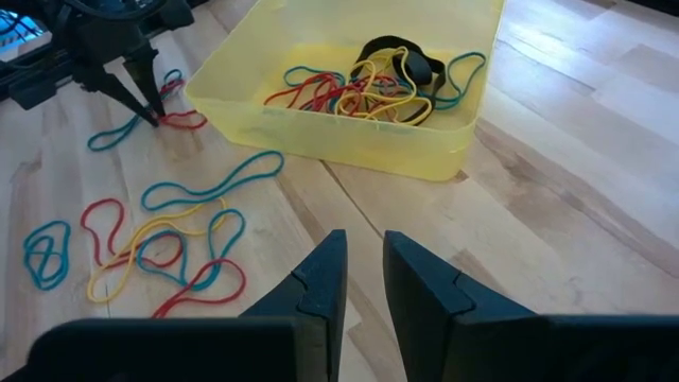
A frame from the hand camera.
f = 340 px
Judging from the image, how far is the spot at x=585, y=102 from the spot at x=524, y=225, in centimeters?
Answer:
~13.7 cm
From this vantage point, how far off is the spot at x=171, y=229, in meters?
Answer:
0.306 m from the camera.
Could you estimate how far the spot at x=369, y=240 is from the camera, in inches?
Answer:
10.3 in or so.
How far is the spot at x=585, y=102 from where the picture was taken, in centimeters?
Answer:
The spot at x=585, y=102 sits about 29.3 cm away.
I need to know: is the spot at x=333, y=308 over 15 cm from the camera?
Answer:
nope
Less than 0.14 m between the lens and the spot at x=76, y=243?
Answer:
nope
